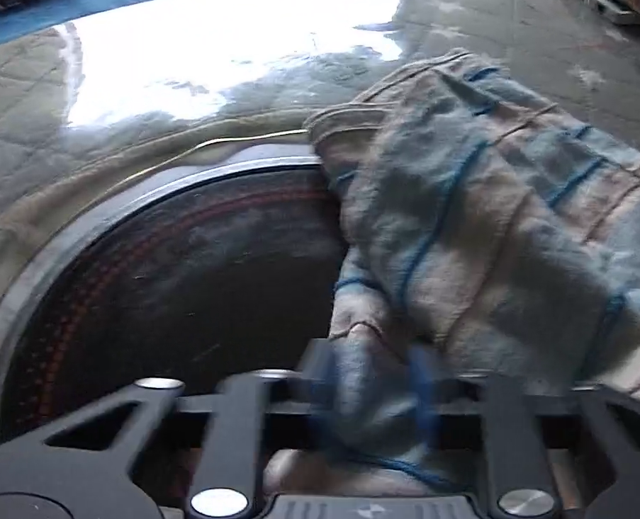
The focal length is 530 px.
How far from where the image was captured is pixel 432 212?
0.640 feet

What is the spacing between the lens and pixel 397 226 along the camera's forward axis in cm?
19.7

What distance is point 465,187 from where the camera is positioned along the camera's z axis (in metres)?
0.193

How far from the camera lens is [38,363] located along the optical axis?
17.2 centimetres

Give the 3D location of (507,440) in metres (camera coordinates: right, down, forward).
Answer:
(0.030, 0.030, 0.079)

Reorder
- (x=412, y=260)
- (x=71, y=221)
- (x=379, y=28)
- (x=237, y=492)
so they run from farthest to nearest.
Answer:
1. (x=379, y=28)
2. (x=71, y=221)
3. (x=412, y=260)
4. (x=237, y=492)

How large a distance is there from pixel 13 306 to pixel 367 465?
14.7 centimetres

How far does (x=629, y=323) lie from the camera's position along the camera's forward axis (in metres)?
0.167

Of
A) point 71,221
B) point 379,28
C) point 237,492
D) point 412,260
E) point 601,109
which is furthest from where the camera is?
point 379,28

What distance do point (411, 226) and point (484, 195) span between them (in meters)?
0.030

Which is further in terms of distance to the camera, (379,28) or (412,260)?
(379,28)

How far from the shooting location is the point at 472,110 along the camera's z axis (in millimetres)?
258

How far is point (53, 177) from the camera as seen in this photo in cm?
23.2

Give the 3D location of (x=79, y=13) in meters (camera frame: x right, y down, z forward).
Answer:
(-0.597, -0.578, 1.083)

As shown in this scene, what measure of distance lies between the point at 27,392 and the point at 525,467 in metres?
0.165

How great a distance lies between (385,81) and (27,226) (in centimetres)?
20.1

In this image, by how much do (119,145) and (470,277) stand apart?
0.178 meters

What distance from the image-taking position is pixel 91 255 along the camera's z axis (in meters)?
0.203

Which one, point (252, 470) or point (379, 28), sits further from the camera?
point (379, 28)

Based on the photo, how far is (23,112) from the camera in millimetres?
268

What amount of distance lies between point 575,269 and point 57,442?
165 millimetres

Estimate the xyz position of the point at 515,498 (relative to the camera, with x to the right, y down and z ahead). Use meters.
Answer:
(0.026, 0.033, 0.064)

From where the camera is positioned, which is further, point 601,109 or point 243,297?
point 601,109
